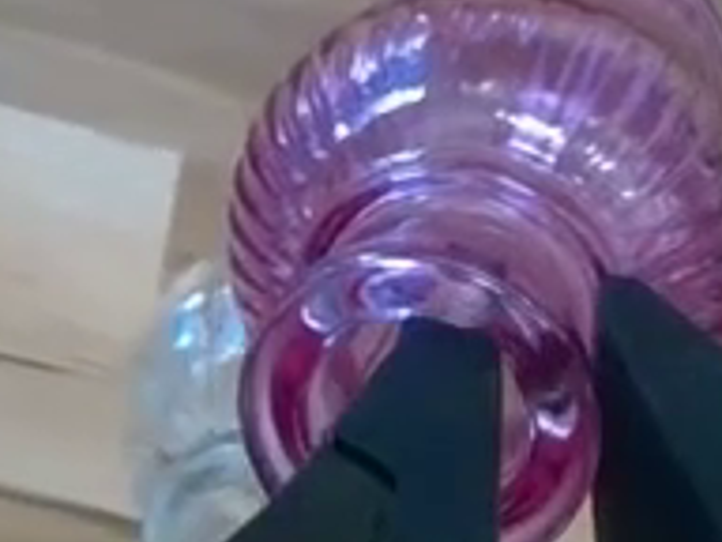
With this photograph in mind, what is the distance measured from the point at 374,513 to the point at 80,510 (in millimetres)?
240

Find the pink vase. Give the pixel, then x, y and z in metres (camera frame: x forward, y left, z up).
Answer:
[498, 216], at (0.110, -0.012, 0.005)

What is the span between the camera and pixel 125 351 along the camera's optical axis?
0.28 meters

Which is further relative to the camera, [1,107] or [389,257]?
[1,107]

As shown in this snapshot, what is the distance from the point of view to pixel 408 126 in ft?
0.40

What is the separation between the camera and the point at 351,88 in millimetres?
125

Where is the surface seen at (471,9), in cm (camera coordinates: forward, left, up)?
(12.8, -1.2, 2.8)

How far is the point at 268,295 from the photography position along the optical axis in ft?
0.40

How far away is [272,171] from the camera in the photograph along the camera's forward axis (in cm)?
12.7

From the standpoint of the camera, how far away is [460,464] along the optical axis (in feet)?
0.24

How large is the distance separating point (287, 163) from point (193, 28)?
0.435 feet

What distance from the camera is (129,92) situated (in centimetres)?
25.7

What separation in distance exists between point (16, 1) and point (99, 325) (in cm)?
7.3

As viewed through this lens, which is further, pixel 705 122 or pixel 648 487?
pixel 705 122

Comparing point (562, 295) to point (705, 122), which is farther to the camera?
point (705, 122)

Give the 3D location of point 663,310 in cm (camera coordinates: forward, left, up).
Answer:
(9.9, -2.5, -0.3)

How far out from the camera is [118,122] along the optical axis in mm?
260

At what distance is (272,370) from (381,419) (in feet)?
0.10
